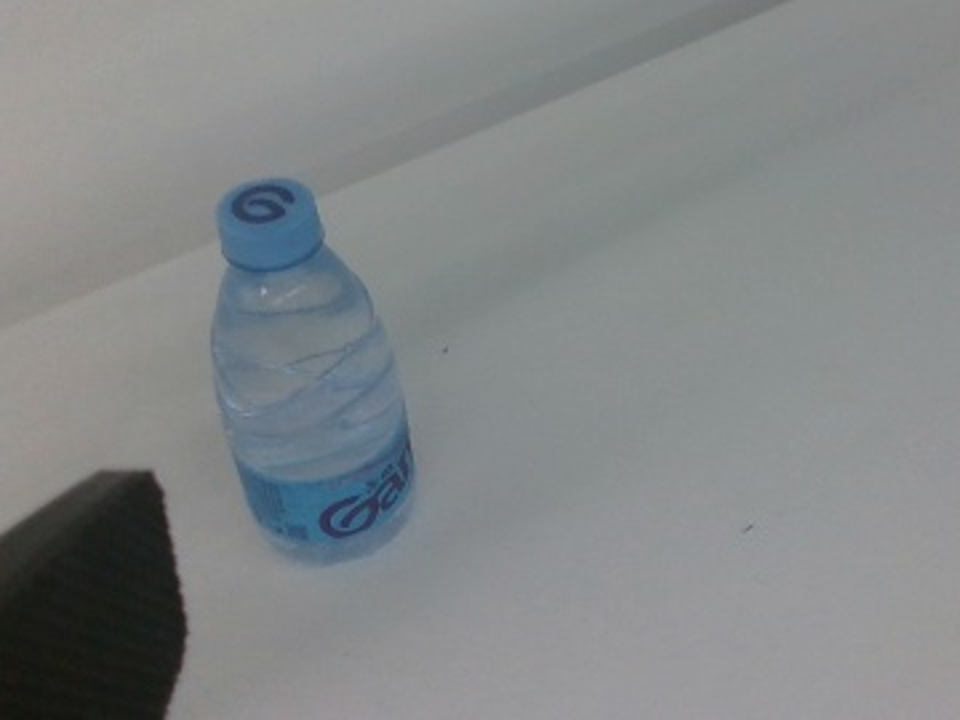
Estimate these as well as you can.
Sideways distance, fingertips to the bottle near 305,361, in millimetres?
left: 106 millimetres
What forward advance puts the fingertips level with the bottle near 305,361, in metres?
0.276 metres
